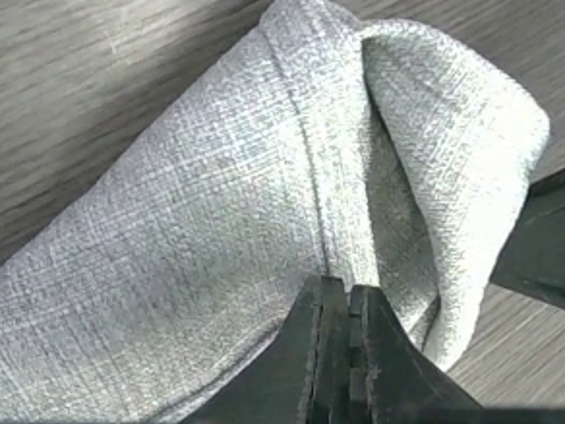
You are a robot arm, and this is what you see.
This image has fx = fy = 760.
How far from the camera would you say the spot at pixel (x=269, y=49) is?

Approximately 0.135m.

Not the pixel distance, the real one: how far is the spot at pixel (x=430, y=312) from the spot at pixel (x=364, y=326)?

Approximately 0.054m.

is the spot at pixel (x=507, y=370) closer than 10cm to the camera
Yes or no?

No.

